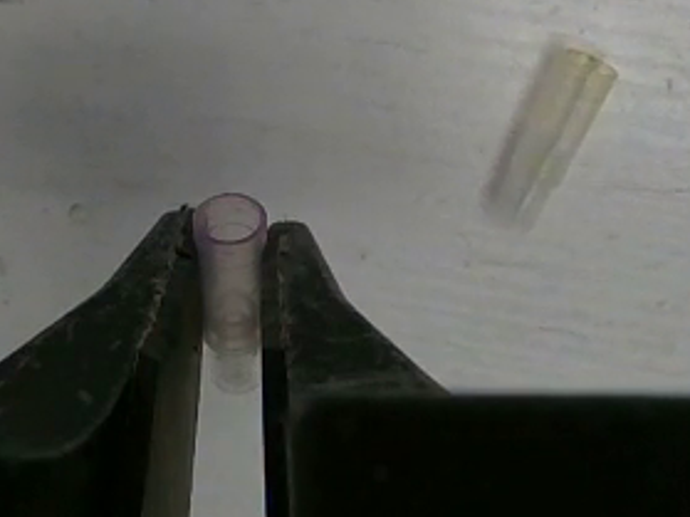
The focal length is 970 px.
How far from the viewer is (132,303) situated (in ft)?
0.350

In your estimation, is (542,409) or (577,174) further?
(577,174)

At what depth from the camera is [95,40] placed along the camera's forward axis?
0.169 meters

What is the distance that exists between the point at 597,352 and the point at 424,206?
1.87 inches

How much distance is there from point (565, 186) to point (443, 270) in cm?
2.8

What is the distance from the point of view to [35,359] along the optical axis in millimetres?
90

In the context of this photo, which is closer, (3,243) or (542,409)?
(542,409)

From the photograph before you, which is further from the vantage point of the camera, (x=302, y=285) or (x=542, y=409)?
(x=302, y=285)

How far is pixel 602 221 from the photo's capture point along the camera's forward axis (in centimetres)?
18.5

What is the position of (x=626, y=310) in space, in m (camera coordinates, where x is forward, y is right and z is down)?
(0.195, 0.054, 0.009)

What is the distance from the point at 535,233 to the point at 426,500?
0.516 feet

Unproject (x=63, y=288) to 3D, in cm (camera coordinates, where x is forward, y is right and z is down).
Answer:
(19.7, -5.7, 0.6)

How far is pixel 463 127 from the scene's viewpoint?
6.91 inches

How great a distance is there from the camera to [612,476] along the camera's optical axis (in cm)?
3.4

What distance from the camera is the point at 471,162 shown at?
179mm

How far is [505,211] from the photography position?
184 mm

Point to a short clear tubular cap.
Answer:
(231, 226)

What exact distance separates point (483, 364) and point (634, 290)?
0.033 m

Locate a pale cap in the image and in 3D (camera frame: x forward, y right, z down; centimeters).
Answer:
(552,124), at (17.5, 3.7, -2.4)
